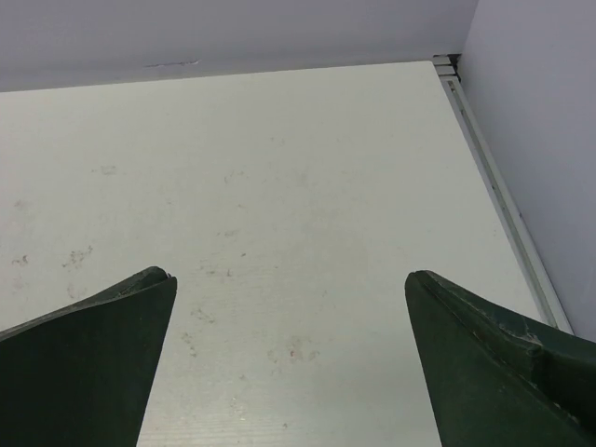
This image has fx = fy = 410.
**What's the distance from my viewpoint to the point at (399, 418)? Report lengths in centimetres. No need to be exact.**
37

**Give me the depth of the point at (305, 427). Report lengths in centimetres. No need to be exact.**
37

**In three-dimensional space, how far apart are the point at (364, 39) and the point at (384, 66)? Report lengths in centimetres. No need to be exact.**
6

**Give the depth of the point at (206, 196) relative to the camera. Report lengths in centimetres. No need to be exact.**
53

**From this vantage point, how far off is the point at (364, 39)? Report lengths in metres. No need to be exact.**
0.69

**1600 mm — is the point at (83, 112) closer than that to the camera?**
Yes.

